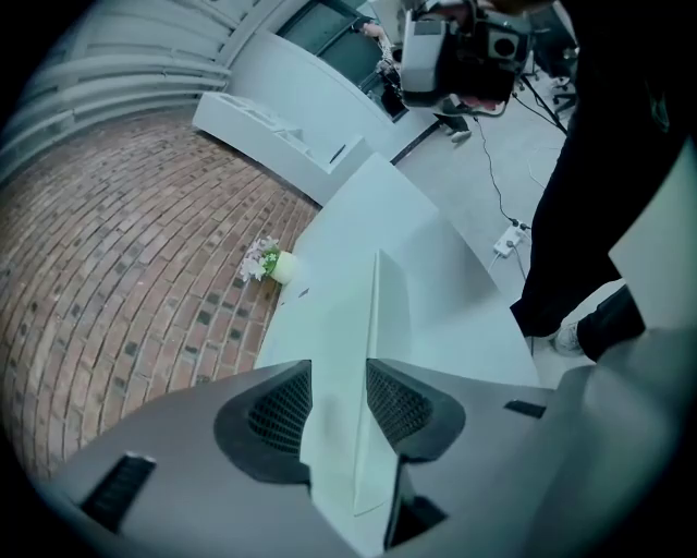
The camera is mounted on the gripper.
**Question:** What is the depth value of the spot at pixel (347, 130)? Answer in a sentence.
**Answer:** From the viewpoint of this photo, the spot at pixel (347, 130) is 5.1 feet away.

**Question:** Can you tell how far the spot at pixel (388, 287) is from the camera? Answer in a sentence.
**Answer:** From where the picture was taken, the spot at pixel (388, 287) is about 0.5 feet away.

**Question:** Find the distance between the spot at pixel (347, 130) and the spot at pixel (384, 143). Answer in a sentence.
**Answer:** The vector from the spot at pixel (347, 130) to the spot at pixel (384, 143) has a length of 1.6 feet.

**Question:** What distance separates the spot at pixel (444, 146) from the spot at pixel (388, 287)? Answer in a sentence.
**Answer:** The distance from the spot at pixel (444, 146) to the spot at pixel (388, 287) is 6.6 feet.

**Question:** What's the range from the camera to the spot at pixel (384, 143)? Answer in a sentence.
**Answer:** From the lens, the spot at pixel (384, 143) is about 5.4 feet away.

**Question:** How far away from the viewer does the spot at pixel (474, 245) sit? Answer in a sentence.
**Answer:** Measured from the camera, the spot at pixel (474, 245) is 2.6 feet away.

